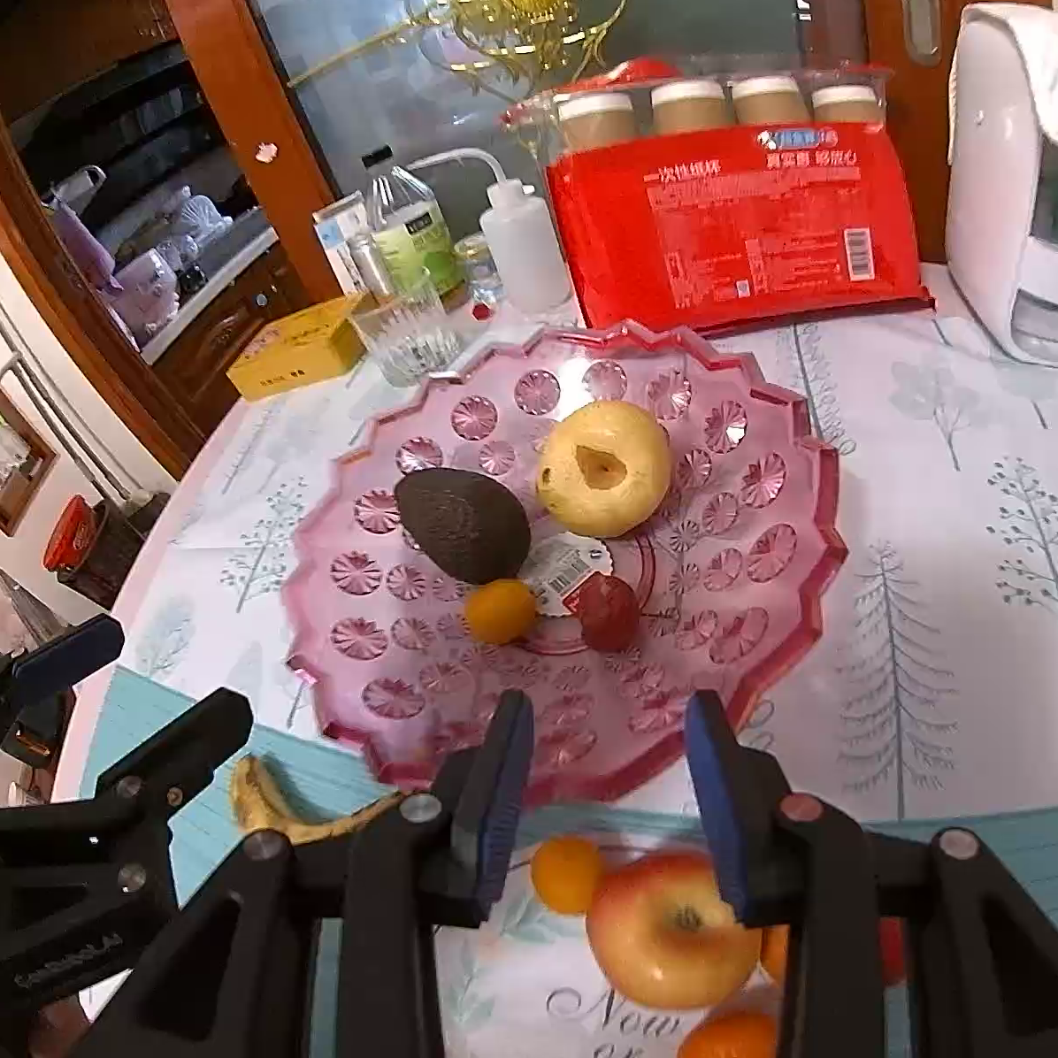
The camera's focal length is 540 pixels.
Out of the avocado near (465, 519) and the red-yellow apple near (662, 931), closest to the camera is the red-yellow apple.
To grasp the avocado near (465, 519), the gripper must open about 5.3cm.
To fit around the yellow apple near (603, 468), the fingers should spread 6.6cm.
